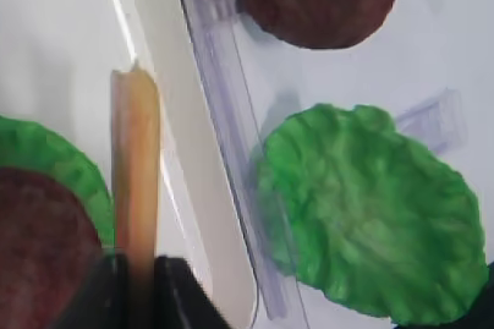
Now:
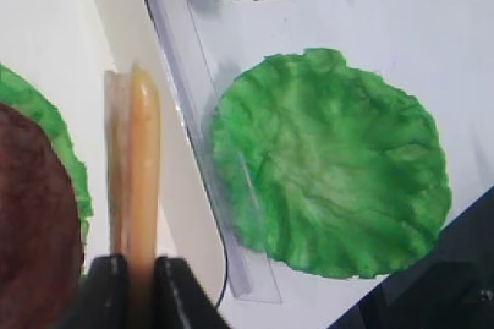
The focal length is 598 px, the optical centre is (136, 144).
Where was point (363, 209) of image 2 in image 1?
[401, 263]
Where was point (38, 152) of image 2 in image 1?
[71, 220]
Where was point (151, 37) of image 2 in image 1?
[197, 86]
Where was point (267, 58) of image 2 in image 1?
[318, 104]
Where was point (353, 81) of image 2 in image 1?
[400, 146]
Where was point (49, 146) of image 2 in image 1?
[83, 212]
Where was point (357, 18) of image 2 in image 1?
[443, 30]
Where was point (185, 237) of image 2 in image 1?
[220, 270]
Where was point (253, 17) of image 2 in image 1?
hidden
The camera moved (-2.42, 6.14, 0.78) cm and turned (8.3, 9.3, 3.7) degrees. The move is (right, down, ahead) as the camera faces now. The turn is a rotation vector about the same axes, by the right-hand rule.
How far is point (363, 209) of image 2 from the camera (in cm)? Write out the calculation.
Same point in image 1: (401, 263)
Lens distortion: small
With the camera's turn undone = (401, 263) rotated by (-8.3, -9.3, -3.7) degrees = (309, 332)
Shift in y = 332 − 209 = 123 px
Pixels from centre = 332 − 144 = 188 px
Depth = (focal length × move down − pixels from centre × move ahead) ÷ shift = (598 × 6.14 − 188 × 0.78) ÷ 123 = (3671.72 − 146.64) ÷ 123 = 3525.08 ÷ 123 = 28.7 cm
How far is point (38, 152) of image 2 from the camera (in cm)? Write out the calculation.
Same point in image 1: (71, 220)
Lens distortion: small
With the camera's turn undone = (71, 220) rotated by (-8.3, -9.3, -3.7) degrees = (-25, 322)
Shift in y = 322 − 152 = 170 px
Pixels from centre = 322 − 144 = 178 px
Depth = (focal length × move down − pixels from centre × move ahead) ÷ shift = (598 × 6.14 − 178 × 0.78) ÷ 170 = (3671.72 − 138.84) ÷ 170 = 3532.88 ÷ 170 = 20.8 cm
